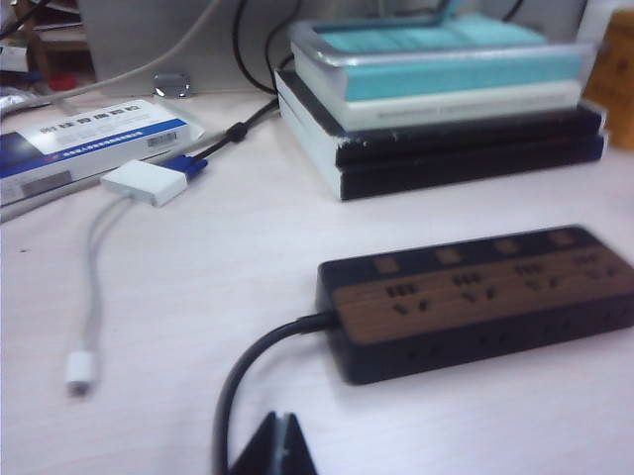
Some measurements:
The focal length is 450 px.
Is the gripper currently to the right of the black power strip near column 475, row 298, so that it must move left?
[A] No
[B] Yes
[A] No
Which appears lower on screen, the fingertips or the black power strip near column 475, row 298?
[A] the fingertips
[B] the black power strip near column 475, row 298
[A] the fingertips
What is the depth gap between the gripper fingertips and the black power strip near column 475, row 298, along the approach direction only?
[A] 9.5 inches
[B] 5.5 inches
[B] 5.5 inches
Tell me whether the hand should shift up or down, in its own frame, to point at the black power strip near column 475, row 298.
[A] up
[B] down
[B] down
